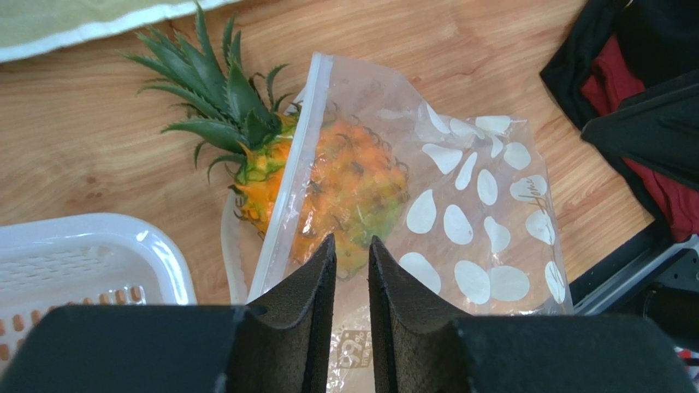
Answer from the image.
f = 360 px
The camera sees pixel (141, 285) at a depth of 10 in.
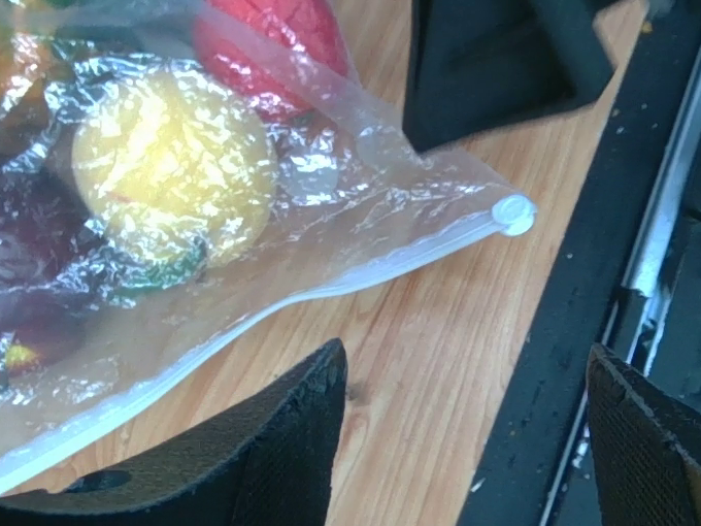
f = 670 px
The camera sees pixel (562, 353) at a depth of 12 in.
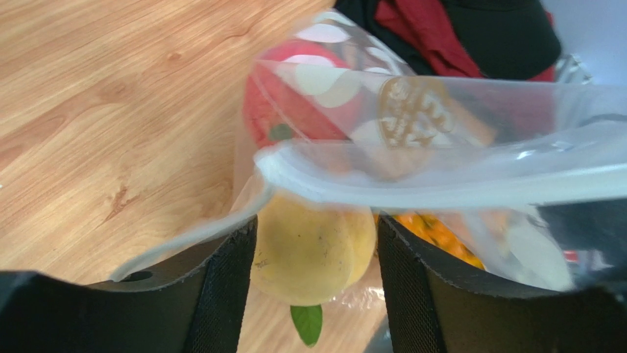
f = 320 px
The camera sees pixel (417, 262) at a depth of 4 in.
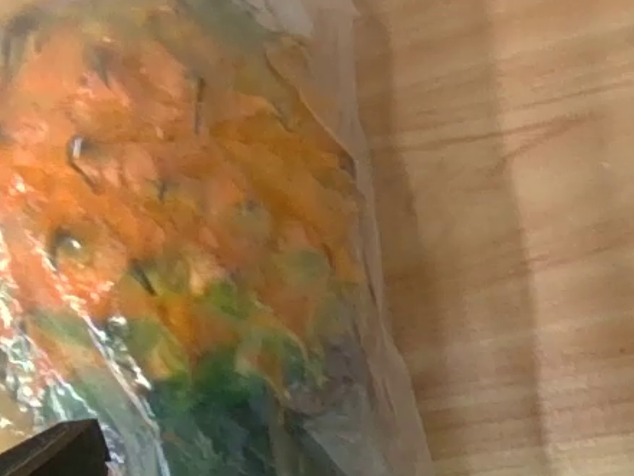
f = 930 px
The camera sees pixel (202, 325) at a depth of 8 in.
